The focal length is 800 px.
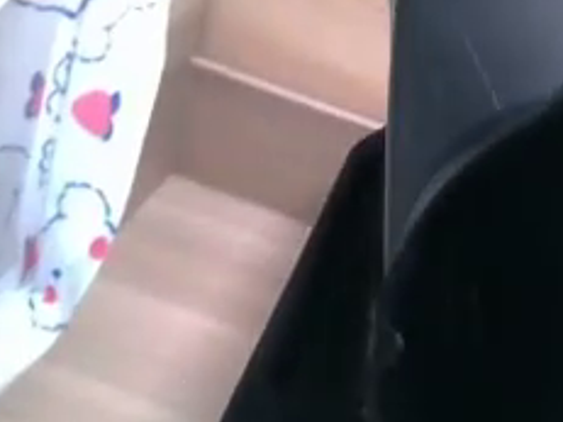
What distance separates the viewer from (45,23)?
49.2 centimetres

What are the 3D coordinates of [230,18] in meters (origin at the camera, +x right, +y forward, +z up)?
(-0.048, 0.831, 0.194)

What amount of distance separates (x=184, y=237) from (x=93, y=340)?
0.522 feet

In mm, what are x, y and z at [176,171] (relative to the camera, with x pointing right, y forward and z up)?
(-109, 917, 43)

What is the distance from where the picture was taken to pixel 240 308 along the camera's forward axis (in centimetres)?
78.0

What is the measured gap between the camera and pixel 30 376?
0.68m

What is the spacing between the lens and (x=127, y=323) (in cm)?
74.6

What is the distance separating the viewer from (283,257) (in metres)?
0.85

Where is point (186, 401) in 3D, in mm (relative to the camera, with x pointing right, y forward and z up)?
(-73, 689, -155)

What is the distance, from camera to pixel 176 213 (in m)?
0.88

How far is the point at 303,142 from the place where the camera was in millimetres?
843

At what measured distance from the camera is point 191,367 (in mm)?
718

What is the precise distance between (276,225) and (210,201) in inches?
3.01

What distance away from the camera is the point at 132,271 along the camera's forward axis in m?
0.80

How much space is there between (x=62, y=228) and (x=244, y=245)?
1.164 feet
